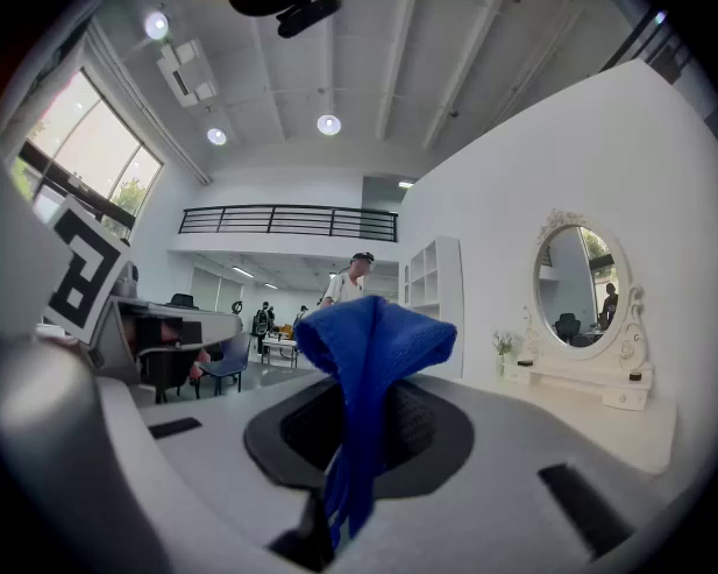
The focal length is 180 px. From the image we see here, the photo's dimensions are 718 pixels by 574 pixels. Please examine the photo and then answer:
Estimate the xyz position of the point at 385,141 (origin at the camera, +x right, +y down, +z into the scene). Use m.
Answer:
(0.800, -4.377, 4.272)

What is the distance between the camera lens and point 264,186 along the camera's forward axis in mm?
4048

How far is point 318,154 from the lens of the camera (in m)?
4.147

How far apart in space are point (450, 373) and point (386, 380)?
164.8cm

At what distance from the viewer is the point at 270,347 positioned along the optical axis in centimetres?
345.6

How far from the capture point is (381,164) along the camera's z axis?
4.304 m

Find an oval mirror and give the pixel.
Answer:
(581, 295)

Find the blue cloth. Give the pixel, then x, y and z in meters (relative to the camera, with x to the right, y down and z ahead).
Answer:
(368,365), at (0.005, 0.042, 0.090)

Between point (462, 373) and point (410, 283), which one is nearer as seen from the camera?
point (462, 373)

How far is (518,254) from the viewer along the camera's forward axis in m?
0.849

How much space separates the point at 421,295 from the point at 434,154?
199.92 inches

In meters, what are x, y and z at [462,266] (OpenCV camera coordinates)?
(0.989, -0.194, 1.515)

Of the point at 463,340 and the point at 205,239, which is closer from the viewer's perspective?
the point at 463,340

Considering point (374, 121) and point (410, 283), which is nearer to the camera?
point (410, 283)

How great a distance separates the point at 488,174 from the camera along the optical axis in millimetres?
1071

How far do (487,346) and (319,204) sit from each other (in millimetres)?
4424

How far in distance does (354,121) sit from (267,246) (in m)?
4.021

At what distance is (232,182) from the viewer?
3.988m

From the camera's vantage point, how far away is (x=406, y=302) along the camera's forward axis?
2348mm
